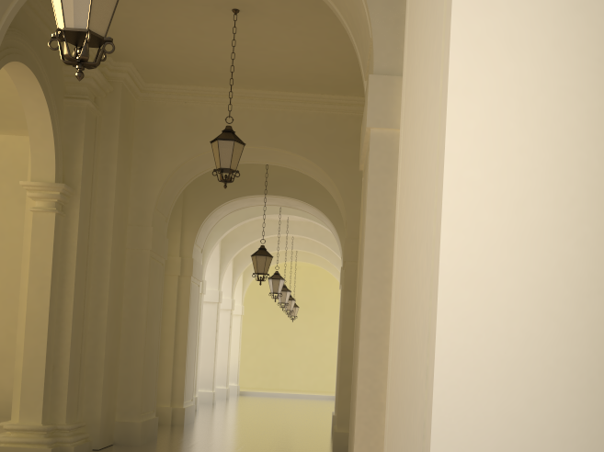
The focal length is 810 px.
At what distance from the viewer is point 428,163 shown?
86.3 inches

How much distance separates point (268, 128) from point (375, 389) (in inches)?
384

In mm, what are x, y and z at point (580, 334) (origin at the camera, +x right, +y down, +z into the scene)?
(640, 247, 1798)

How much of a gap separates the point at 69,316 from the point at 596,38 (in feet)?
40.0

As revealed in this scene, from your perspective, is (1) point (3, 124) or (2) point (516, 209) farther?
(1) point (3, 124)

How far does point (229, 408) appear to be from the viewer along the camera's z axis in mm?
26049

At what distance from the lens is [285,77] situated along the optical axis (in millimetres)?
14518

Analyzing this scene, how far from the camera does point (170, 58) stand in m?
14.0

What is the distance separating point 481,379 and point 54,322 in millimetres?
12139

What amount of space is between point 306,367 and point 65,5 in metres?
36.9

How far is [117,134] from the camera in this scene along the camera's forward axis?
567 inches

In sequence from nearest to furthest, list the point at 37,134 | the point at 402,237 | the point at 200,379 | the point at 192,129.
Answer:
the point at 402,237
the point at 37,134
the point at 192,129
the point at 200,379

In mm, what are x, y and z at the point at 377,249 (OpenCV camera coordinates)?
(597, 186, 6375)

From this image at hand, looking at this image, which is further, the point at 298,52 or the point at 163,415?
the point at 163,415

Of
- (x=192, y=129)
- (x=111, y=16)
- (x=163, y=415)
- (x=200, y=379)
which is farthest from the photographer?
(x=200, y=379)

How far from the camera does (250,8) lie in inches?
468

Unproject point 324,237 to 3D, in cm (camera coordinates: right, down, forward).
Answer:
(79, 42, 2872)

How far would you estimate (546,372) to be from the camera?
5.86 ft

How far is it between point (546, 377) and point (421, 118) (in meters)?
0.98

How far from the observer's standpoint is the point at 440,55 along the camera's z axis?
2088mm

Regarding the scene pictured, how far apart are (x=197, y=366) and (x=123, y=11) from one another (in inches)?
552

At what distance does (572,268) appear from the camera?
182 cm
